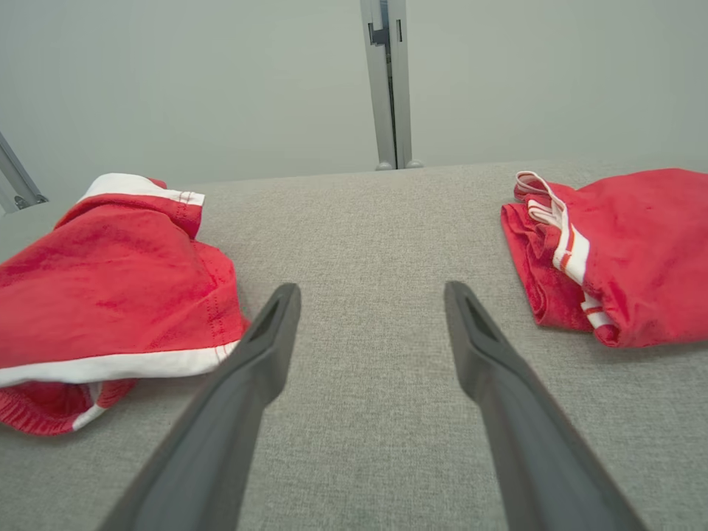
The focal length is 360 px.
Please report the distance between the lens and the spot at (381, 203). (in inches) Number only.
14.6

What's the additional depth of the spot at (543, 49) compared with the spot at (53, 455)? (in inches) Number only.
17.0

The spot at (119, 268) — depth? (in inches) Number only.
9.5

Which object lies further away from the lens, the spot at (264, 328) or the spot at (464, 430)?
spot at (464, 430)

